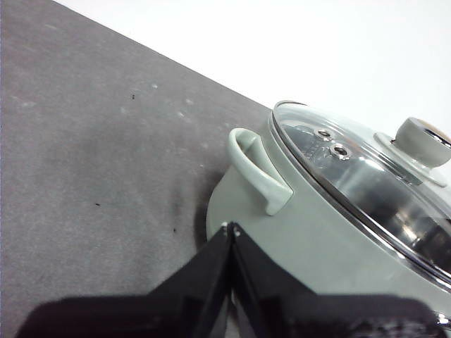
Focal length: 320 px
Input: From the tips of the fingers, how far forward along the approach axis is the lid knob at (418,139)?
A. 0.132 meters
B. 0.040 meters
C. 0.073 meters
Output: A
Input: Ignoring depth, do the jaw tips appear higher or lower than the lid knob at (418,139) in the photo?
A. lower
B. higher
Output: A
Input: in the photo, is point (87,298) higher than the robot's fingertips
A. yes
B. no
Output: B
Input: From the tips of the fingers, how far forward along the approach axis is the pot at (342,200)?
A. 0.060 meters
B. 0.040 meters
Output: A
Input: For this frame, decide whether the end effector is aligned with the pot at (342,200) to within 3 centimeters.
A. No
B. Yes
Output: A
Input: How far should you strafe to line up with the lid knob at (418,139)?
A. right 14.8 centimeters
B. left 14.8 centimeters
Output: A
